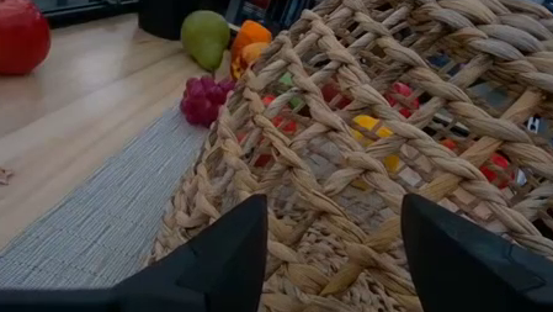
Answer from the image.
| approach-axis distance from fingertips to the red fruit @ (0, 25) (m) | 0.291 |
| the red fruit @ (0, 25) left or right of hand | left |
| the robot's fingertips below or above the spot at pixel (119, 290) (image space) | above |
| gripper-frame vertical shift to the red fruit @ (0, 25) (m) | 0.032 up |
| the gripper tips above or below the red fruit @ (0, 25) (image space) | below |
